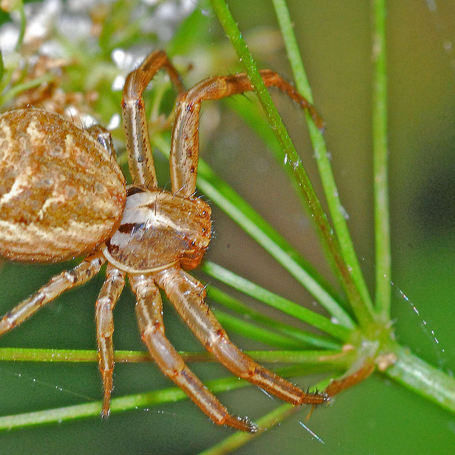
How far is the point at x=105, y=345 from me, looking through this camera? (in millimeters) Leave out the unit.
17
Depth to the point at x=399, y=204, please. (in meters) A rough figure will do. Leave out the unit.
0.02
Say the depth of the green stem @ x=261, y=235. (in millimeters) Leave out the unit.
17
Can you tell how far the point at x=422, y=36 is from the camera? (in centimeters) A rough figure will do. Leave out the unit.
2
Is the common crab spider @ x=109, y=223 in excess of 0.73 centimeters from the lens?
yes
